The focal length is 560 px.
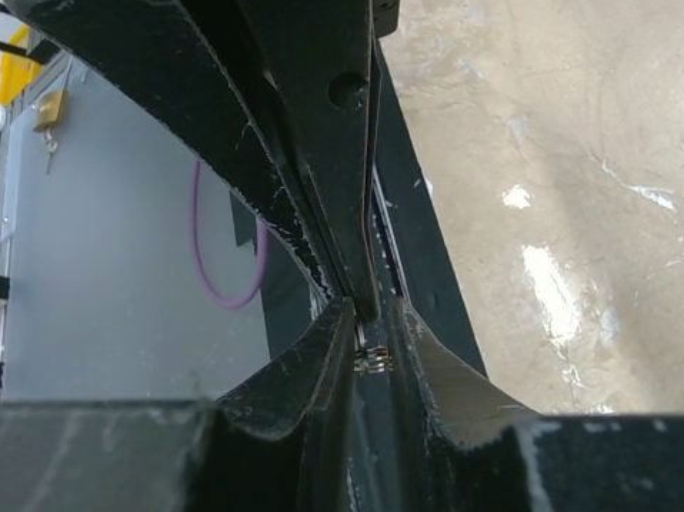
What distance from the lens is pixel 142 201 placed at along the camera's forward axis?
57.1cm

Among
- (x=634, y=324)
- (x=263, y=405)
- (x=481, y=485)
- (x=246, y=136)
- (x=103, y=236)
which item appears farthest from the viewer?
(x=103, y=236)

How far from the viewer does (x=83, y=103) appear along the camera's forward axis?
71.1 centimetres

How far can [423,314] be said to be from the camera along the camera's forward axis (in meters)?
0.349

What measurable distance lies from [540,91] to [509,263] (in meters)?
0.109

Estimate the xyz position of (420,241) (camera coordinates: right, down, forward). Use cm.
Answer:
(5.1, -0.9, 36.3)

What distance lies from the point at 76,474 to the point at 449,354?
77 mm

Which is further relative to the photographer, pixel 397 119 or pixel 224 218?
pixel 224 218

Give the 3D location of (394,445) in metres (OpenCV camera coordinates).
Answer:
(0.032, 0.113, 0.335)

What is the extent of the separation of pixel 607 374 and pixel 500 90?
18.6cm

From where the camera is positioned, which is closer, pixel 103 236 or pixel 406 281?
pixel 406 281

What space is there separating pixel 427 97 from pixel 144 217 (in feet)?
1.030

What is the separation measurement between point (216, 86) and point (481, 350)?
25.5 centimetres

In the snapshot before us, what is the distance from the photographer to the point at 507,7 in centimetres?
36.4

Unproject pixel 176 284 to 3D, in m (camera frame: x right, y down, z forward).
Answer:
(-0.144, 0.025, 0.501)

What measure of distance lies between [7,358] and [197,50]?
2.284 ft

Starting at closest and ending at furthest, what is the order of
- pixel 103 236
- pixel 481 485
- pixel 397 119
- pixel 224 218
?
pixel 481 485 → pixel 397 119 → pixel 224 218 → pixel 103 236

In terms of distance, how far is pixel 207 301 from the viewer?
47.0 cm

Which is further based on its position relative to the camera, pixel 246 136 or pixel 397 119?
pixel 397 119

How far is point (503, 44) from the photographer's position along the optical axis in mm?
360

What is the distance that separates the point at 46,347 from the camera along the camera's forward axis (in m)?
0.620

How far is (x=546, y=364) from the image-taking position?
0.295 meters

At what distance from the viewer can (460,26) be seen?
15.16 inches
